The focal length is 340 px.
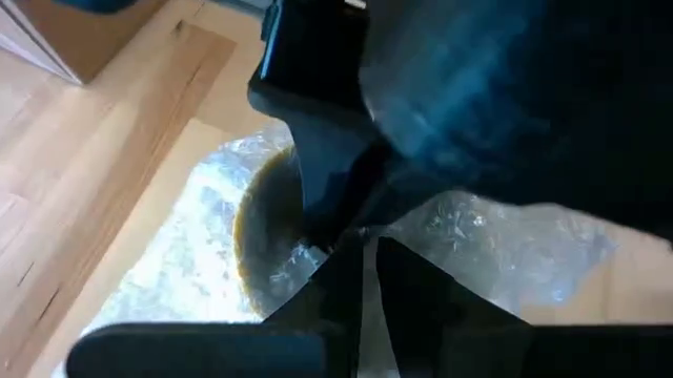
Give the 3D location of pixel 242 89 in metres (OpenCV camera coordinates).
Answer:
(-0.060, -0.064, 0.209)

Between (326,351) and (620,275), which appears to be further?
(620,275)

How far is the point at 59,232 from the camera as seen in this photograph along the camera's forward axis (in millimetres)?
174

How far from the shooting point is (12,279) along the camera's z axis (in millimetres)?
166

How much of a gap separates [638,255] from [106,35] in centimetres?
36.0

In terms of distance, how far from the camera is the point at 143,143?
0.192m

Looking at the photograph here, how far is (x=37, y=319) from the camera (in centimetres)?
16.4

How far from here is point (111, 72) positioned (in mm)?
199

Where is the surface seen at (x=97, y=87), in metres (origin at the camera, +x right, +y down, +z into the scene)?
(-0.141, -0.061, 0.196)

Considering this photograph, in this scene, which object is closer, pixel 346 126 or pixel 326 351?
pixel 326 351

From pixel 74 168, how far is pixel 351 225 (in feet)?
0.543

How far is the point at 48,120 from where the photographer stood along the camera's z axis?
188 millimetres

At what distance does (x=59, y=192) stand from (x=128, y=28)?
10.6cm

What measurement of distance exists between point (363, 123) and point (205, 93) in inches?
6.13

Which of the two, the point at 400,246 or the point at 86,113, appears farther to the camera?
the point at 86,113

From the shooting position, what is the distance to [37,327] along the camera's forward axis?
0.163 m

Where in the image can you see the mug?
[263, 227]

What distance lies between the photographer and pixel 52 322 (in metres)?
0.164
